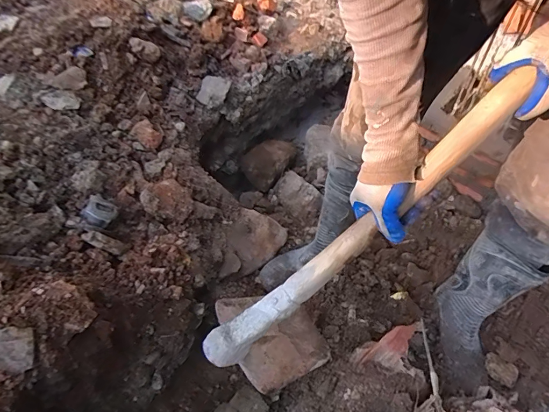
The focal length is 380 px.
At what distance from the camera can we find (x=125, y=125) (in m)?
0.959

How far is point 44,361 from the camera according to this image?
1.741 ft

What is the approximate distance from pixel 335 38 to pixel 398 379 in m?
1.113

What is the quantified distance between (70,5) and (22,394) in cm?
100.6

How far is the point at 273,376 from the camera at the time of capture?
23.82 inches

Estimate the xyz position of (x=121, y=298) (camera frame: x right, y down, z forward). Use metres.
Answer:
(-0.258, 0.156, 0.660)

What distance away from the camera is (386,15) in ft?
1.285

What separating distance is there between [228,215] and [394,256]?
1.423 feet

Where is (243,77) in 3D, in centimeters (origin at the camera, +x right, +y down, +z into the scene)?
(-9.4, -39.3, 117.2)

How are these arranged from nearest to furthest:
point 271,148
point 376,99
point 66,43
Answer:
point 376,99
point 66,43
point 271,148

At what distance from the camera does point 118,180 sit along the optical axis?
2.770 feet

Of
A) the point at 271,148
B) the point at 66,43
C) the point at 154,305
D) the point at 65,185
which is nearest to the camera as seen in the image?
the point at 154,305

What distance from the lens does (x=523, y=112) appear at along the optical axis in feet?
1.417

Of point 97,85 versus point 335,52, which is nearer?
point 97,85

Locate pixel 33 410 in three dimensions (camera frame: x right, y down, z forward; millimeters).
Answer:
(-325, 276, 534)

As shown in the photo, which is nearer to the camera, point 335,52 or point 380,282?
point 380,282

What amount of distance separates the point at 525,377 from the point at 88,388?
0.830 metres

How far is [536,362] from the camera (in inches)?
32.30

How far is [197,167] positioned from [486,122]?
750mm

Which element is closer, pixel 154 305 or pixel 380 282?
pixel 154 305

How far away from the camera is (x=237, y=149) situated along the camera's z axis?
125.3 cm

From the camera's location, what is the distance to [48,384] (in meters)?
0.538

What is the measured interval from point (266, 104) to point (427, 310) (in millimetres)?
772
